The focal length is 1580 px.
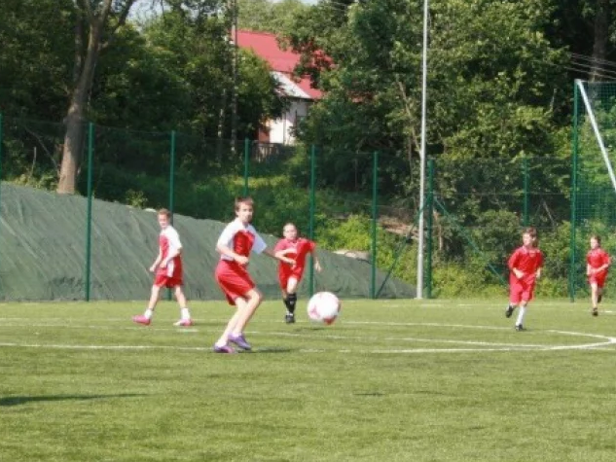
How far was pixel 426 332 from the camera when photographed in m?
21.4

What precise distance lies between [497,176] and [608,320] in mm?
16928

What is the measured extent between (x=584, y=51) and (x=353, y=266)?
67.3 ft

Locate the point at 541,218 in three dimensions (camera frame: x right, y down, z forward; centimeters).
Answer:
(643, -35, 4332)

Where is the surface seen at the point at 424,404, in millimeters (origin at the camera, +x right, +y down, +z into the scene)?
(779, 1156, 10516)

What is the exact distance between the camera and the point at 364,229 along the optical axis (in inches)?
1707

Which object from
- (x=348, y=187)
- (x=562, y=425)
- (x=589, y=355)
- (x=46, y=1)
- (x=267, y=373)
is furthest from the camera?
(x=46, y=1)

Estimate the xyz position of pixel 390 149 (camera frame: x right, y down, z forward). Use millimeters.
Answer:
(2831, -2798, 53927)

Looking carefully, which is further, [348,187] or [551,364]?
[348,187]

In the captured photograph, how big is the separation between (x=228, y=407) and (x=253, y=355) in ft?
16.8

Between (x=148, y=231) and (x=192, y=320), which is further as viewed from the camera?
(x=148, y=231)

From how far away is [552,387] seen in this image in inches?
474

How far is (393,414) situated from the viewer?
9.78 metres

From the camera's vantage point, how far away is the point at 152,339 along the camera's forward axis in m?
18.0

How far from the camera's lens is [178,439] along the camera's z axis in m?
8.34

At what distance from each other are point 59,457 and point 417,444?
1931mm

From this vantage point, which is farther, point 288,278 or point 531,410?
point 288,278

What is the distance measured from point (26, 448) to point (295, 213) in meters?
34.4

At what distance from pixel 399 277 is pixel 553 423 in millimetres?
34396

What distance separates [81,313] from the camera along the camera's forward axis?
87.3ft

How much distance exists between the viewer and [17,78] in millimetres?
53230

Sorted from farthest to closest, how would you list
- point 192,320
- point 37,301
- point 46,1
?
point 46,1, point 37,301, point 192,320

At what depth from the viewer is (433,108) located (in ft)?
169
